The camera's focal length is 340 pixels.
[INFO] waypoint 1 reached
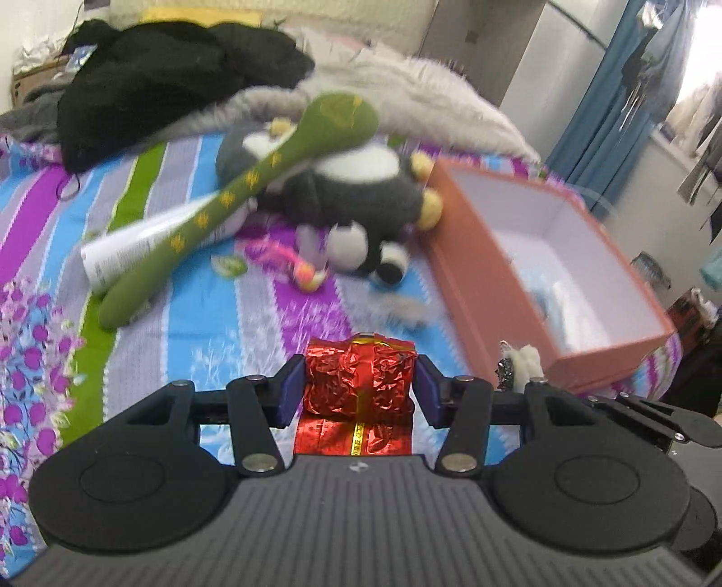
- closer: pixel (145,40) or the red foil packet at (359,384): the red foil packet at (359,384)
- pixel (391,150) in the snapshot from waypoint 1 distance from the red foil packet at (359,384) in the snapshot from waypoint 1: 42.6 cm
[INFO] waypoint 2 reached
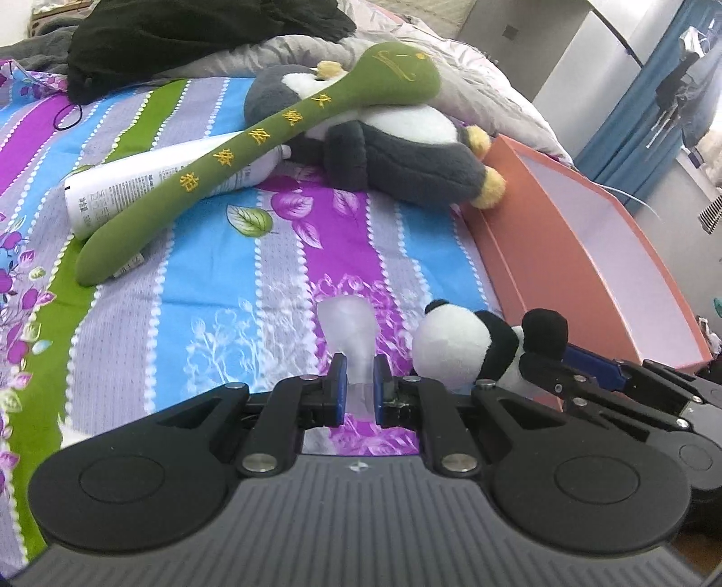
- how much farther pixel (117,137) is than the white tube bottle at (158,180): 5.2 cm
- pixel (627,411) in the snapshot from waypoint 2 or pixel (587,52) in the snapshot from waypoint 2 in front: pixel (627,411) in the snapshot from waypoint 2
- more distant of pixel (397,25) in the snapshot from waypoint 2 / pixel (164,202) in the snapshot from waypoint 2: pixel (397,25) in the snapshot from waypoint 2
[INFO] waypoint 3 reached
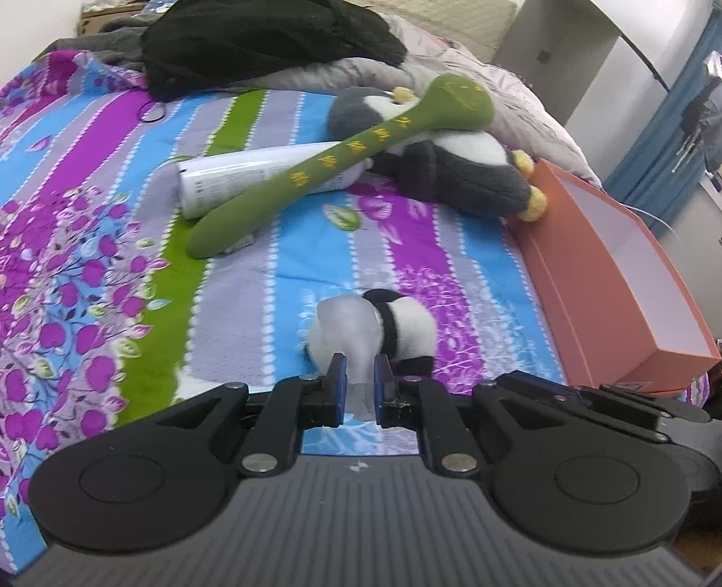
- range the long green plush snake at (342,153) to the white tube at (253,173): 9.4 cm
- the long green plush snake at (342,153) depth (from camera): 33.2 cm
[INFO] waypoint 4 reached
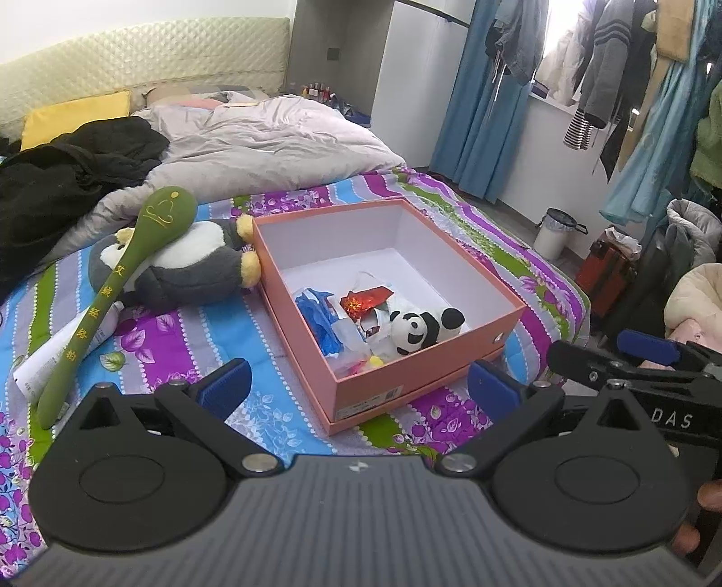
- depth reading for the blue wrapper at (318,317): 47.6 cm
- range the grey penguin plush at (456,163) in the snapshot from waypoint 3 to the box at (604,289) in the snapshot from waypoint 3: 23.6 cm
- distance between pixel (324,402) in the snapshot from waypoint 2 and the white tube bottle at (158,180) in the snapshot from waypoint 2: 24.8 cm
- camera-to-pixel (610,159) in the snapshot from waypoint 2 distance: 178.8 cm
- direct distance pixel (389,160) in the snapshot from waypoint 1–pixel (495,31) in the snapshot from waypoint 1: 198.5 cm
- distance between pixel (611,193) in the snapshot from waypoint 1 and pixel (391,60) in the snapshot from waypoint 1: 183.3 cm
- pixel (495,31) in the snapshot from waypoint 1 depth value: 157.9 cm
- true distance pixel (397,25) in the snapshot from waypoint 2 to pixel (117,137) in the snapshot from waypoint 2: 99.0 cm
